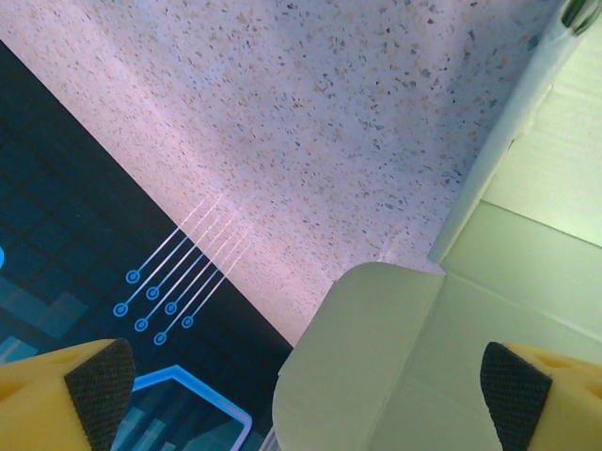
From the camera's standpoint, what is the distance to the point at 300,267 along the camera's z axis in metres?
0.355

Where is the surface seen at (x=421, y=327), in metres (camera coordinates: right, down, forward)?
(0.044, 0.037, 0.132)

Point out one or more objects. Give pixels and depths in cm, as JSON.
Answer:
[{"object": "box wall", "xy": [545, 159], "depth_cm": 13.4}]

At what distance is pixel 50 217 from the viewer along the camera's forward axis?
1.274 ft

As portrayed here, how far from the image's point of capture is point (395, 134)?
0.165 metres

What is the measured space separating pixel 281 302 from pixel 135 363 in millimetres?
208

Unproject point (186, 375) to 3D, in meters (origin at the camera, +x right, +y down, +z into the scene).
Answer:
(-0.169, 0.223, 0.539)

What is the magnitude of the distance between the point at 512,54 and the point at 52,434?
6.00 inches

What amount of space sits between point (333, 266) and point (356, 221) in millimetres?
84

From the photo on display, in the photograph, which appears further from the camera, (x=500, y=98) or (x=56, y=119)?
(x=56, y=119)

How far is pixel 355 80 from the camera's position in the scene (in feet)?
0.509

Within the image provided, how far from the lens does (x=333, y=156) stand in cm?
20.1

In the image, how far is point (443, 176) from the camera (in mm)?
168

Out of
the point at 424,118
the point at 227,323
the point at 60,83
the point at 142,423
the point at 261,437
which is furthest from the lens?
the point at 261,437

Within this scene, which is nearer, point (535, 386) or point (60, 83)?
point (535, 386)

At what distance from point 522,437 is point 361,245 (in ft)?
0.611

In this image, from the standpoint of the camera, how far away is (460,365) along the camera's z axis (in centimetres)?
12.6

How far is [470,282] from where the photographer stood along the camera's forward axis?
14.2cm
